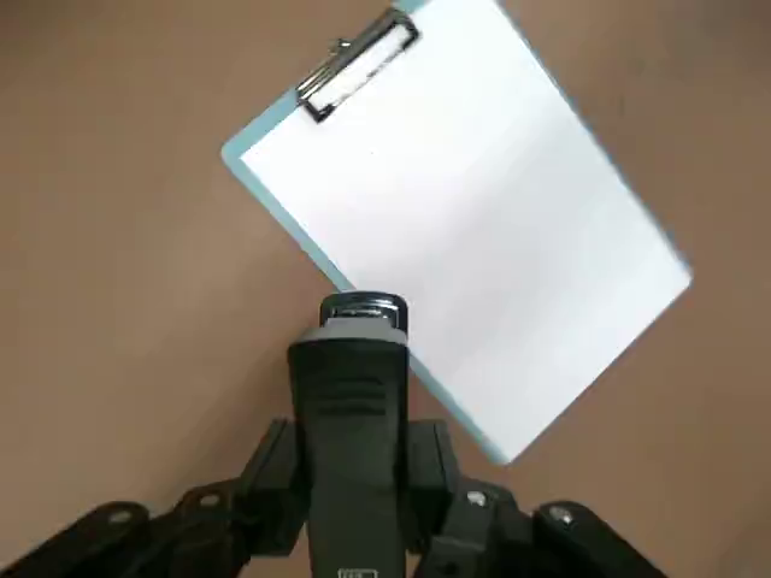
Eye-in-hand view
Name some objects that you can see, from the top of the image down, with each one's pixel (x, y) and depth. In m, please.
1. light blue clipboard: [233, 151], 0.305 m
2. white paper sheet: [460, 182], 0.335 m

